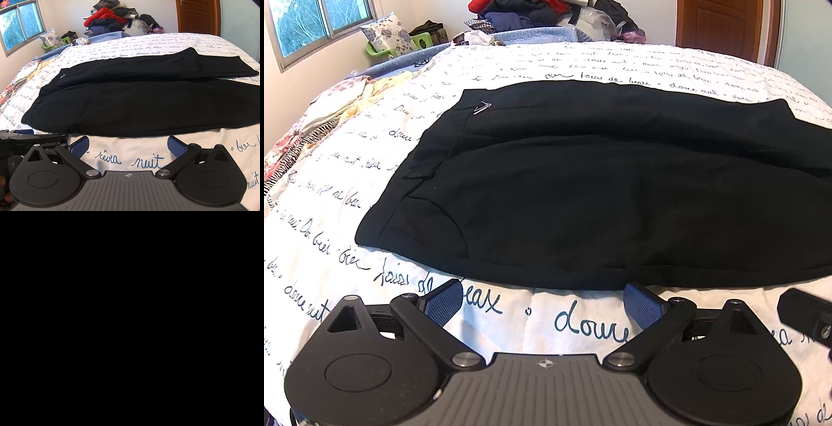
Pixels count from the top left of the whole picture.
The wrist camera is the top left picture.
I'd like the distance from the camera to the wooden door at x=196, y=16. Roughly 152.0 cm
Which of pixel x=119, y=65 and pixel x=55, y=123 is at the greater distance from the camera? Pixel x=119, y=65
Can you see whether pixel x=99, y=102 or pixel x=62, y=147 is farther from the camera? Pixel x=99, y=102
